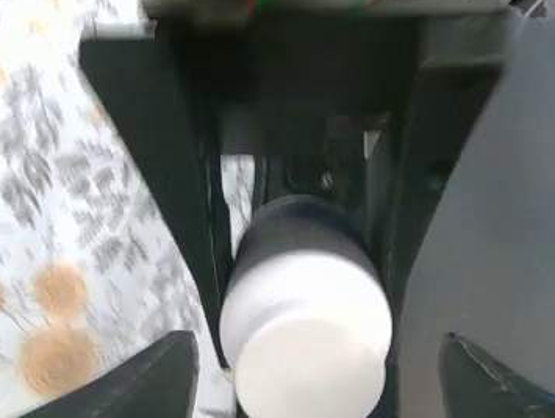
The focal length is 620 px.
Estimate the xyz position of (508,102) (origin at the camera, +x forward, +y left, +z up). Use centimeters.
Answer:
(64.9, -24.6, 11.3)

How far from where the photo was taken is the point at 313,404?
15.3 centimetres

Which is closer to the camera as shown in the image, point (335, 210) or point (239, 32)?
point (239, 32)

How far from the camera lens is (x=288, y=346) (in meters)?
0.149

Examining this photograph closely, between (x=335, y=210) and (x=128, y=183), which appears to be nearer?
(x=335, y=210)

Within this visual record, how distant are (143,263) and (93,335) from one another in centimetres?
5.5

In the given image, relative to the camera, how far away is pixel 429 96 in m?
0.150

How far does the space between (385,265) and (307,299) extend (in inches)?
1.63

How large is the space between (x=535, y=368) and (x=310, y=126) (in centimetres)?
43.0

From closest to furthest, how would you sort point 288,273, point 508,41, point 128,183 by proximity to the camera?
1. point 508,41
2. point 288,273
3. point 128,183

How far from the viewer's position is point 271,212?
0.698 ft

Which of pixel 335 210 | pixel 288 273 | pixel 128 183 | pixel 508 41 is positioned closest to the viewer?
pixel 508 41

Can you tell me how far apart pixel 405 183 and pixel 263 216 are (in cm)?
5.8

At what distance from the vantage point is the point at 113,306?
1.218ft

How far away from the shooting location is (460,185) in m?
0.563

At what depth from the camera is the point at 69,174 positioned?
39.0cm

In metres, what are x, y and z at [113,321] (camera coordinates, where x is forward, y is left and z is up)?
(0.367, 0.097, -0.067)

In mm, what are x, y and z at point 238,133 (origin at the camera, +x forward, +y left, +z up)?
(208, 13, 24)

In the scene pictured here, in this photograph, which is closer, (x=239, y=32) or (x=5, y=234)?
(x=239, y=32)

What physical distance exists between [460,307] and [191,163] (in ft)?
1.296

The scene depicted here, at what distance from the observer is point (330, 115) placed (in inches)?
7.59

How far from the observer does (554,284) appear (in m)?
0.581

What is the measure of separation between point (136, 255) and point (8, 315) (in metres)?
0.081
